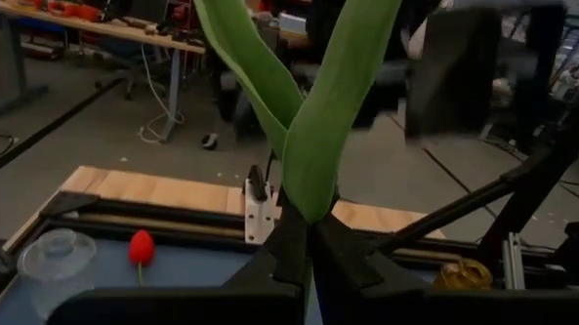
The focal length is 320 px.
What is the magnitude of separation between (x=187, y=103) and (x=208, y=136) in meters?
0.880

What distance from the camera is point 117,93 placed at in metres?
3.186

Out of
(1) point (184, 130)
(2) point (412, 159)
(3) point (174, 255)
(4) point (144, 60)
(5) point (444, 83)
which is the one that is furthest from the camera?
(2) point (412, 159)

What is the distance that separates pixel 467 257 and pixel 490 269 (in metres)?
0.043

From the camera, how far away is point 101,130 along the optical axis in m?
2.448

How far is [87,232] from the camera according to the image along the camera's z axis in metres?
0.450

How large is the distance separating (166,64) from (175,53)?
0.810 meters

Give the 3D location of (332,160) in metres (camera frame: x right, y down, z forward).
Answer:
(0.012, -0.001, 0.090)

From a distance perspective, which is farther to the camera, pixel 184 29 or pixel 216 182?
pixel 184 29

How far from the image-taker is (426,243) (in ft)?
2.009

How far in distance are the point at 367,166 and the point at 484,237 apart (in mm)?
2496

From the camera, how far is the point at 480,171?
360.2 centimetres

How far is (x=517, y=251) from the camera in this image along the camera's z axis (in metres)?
0.544

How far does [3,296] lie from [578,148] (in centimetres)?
78.9

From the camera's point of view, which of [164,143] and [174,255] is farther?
[164,143]

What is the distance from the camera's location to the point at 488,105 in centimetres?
15.4

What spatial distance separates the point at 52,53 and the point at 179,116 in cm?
198.9

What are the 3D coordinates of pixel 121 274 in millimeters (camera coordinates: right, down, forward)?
(-224, 150, 411)

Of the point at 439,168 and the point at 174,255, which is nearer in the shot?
the point at 174,255

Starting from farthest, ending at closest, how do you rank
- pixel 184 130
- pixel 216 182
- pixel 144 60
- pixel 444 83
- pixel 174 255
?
pixel 144 60
pixel 184 130
pixel 216 182
pixel 174 255
pixel 444 83

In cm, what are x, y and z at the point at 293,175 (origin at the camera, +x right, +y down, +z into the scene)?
(0.1, 0.4, 9.3)

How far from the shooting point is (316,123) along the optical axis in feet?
0.283

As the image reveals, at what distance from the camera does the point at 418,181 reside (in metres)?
3.002
